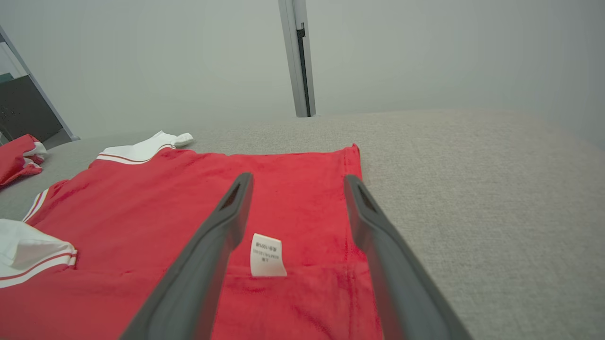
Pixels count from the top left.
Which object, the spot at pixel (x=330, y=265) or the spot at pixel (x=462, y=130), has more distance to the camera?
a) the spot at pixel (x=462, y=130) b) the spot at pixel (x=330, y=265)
a)
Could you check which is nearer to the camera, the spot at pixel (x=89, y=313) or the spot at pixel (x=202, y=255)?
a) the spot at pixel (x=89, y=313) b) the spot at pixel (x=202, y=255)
b)
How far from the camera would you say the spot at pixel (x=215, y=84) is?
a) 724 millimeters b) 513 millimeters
a)
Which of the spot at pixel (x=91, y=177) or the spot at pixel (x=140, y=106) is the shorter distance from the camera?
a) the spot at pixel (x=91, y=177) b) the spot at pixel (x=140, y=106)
a)
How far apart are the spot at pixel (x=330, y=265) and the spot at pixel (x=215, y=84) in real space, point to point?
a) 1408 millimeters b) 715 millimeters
b)
